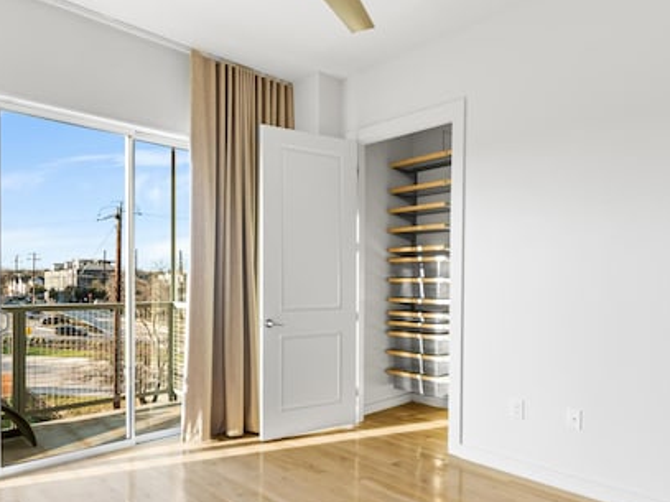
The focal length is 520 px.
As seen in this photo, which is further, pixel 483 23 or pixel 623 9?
pixel 483 23

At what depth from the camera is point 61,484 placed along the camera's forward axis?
264 centimetres

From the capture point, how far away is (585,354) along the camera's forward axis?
285cm

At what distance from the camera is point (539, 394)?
301 cm

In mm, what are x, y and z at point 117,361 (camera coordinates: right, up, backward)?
(-1459, -739, -3323)

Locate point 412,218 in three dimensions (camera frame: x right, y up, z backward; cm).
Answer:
(68, 29, -476)

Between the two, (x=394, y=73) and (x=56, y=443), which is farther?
(x=394, y=73)

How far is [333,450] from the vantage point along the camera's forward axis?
3.39 meters

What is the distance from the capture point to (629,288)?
8.90 ft

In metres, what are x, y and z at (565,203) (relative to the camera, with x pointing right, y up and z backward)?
(1.26, 0.25, -2.98)

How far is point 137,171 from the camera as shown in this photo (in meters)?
3.48

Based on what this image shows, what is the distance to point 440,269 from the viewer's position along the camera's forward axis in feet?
14.3

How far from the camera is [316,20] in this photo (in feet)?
10.8

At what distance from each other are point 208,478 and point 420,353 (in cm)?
212

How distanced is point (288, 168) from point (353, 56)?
936 mm

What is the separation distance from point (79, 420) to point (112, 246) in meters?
1.16

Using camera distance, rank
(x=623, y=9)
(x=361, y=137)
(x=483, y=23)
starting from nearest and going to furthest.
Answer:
(x=623, y=9) < (x=483, y=23) < (x=361, y=137)

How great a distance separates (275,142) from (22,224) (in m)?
1.71

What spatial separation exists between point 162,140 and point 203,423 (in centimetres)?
200

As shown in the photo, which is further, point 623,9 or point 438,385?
point 438,385

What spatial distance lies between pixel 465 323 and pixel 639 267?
3.38ft

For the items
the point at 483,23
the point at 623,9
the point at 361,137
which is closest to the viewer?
the point at 623,9

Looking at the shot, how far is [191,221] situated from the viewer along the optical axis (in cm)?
352
